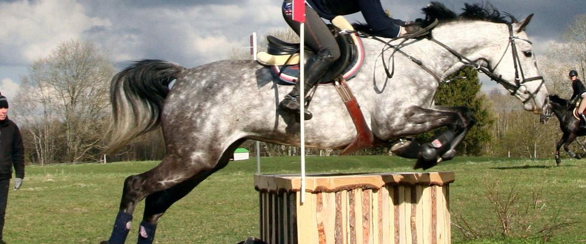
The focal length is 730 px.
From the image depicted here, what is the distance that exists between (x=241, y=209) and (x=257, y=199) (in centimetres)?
221

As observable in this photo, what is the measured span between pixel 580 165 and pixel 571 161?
10.2 ft

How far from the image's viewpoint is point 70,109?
53581mm

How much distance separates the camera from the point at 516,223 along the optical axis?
9214 millimetres

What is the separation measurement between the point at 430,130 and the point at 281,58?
112 cm

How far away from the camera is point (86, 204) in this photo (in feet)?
53.0

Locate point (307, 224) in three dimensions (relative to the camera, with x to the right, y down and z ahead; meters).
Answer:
(0.09, 0.65, 4.58)

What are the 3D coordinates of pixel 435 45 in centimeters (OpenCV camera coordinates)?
(106, -57, 539)

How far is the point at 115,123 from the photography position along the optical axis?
565 centimetres

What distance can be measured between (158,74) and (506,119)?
55737 millimetres

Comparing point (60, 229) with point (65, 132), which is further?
point (65, 132)

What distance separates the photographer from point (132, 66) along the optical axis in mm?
5665

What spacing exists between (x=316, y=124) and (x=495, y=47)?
166cm

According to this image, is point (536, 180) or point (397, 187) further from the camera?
point (536, 180)

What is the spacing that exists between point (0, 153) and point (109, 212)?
5.76 m

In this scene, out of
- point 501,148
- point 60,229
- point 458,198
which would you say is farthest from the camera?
point 501,148

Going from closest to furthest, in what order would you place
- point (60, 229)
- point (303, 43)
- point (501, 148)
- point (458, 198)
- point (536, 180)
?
1. point (303, 43)
2. point (60, 229)
3. point (458, 198)
4. point (536, 180)
5. point (501, 148)

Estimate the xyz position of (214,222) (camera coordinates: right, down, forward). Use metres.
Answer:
(-1.35, 1.74, 12.52)

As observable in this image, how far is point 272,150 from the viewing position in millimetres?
46644

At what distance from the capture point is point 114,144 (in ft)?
18.6

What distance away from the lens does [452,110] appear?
16.5 feet

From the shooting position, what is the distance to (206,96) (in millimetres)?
5046

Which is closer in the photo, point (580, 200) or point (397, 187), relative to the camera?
point (397, 187)
